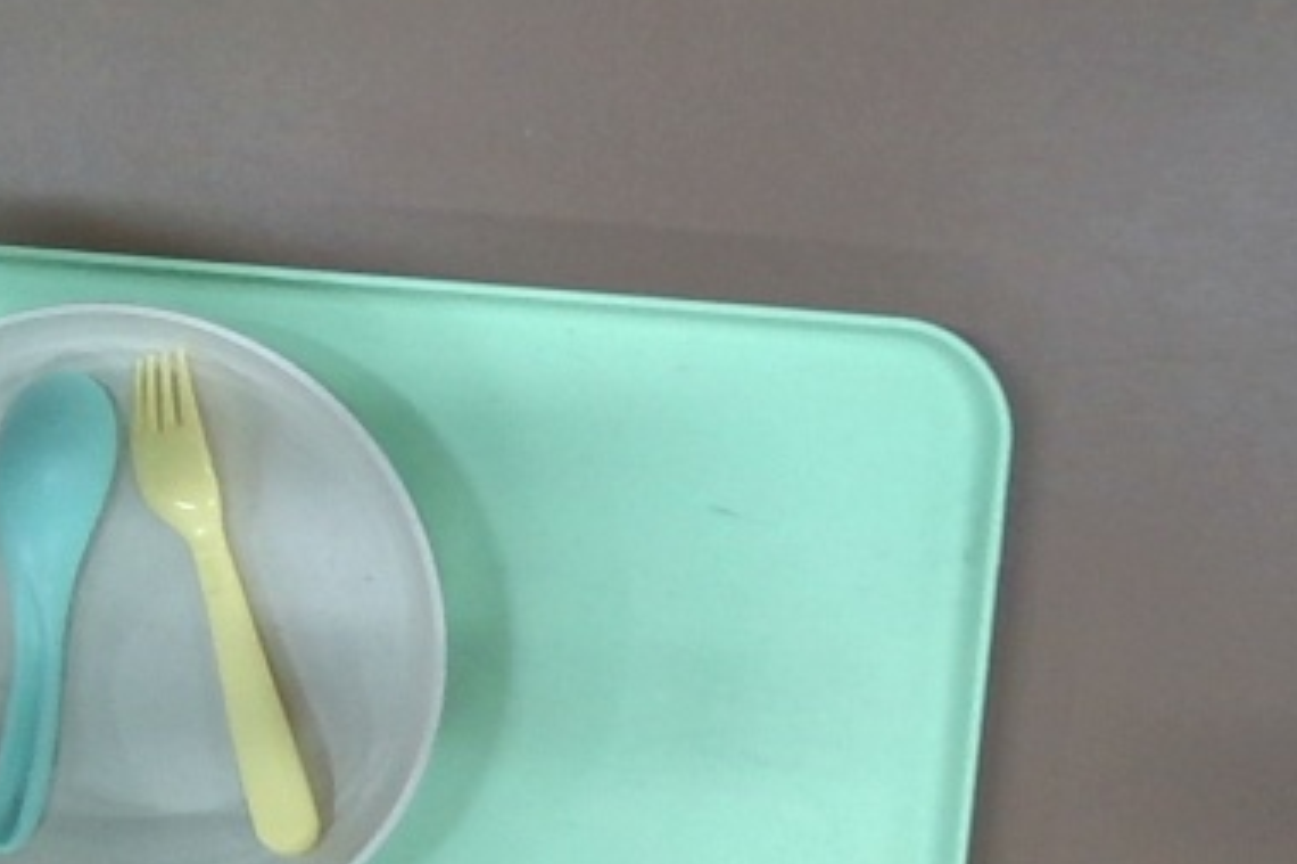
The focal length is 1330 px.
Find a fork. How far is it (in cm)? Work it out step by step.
Pixel: (168, 445)
Opposite edges: (144, 357), (287, 856)
Size in pixels = √((287 - 144)² + (856 - 357)²) = 519 px
Actual size ≈ 15.6 cm
Distance from the camera = focal length · actual size / size in pixels = 1330 · 15.6 / 519 = 40.0 cm
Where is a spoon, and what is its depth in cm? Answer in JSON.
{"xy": [56, 455], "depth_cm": 38.4}
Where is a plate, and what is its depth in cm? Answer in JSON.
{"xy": [145, 858], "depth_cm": 41.5}
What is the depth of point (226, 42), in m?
0.39
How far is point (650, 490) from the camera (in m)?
0.40
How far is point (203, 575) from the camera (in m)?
0.40
